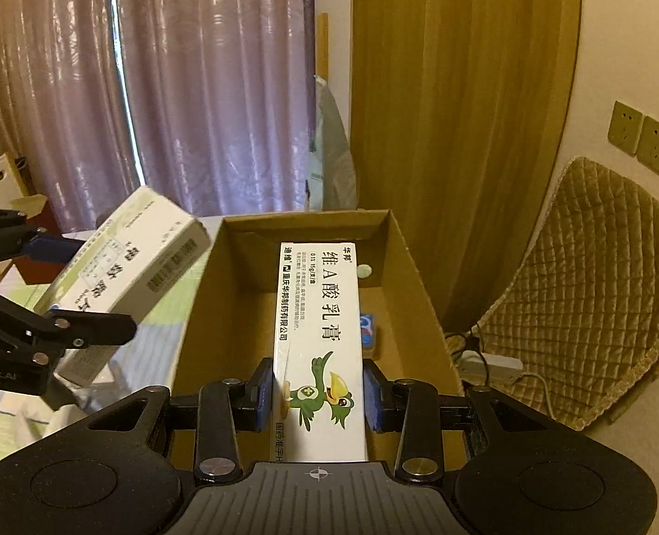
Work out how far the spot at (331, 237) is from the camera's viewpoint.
0.430 m
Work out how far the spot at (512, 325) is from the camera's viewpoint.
0.750 m
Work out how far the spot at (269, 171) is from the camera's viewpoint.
1.477 m
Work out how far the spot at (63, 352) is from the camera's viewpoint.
0.116 m
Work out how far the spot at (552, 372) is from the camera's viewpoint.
0.591 m
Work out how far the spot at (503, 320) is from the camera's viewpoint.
0.786 m
